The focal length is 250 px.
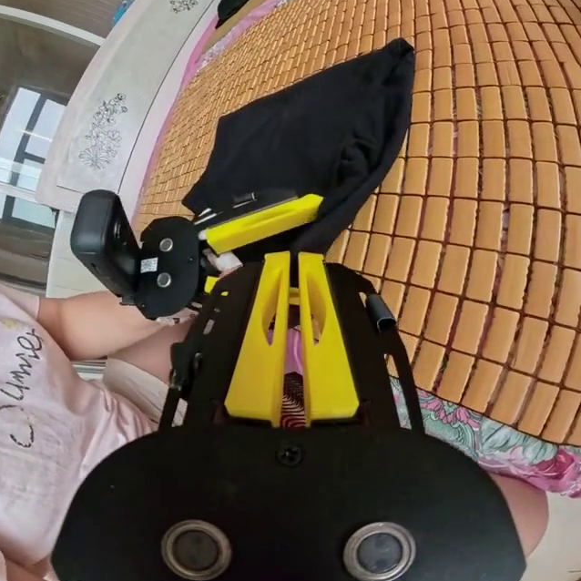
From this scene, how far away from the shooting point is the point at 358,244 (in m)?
0.287

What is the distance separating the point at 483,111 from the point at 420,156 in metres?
0.090

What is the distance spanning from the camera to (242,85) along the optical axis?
22.26 inches

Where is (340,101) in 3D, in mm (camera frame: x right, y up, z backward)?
(72, 267, -294)

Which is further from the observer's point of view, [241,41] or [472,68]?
[241,41]

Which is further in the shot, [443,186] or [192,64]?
[192,64]

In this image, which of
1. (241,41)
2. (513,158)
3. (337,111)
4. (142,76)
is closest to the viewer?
(513,158)

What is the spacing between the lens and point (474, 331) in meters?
0.194

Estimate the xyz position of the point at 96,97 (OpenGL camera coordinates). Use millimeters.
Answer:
(-1226, 1129, -986)

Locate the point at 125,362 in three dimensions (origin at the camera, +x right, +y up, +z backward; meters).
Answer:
(-0.411, -0.194, -0.555)

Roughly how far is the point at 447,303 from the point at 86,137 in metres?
1.871

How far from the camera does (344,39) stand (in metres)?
0.313

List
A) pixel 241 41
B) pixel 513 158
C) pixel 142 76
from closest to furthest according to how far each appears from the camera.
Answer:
pixel 513 158
pixel 241 41
pixel 142 76

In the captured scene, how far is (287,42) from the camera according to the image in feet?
1.457

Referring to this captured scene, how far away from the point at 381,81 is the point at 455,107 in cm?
10.8

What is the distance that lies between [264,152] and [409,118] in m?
0.258

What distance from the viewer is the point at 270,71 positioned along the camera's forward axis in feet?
1.560

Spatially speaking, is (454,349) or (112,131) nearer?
(454,349)

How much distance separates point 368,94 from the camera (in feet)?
0.856

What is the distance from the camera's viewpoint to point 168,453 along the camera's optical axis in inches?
1.90

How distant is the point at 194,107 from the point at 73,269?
52.96 inches

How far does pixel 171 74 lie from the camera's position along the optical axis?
1.152 meters

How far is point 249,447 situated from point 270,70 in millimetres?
715
